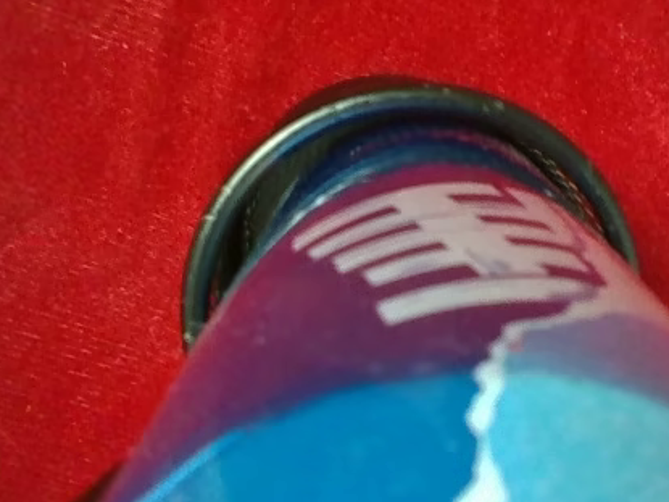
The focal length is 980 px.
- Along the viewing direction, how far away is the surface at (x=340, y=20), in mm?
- 271 mm
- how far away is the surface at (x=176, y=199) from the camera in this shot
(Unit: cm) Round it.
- 28 cm
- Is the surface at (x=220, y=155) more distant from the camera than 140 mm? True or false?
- true
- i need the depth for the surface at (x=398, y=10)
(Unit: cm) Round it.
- 27 cm
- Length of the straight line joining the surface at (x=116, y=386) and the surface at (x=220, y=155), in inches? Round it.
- 3 in
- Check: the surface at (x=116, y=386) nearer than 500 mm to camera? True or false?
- true
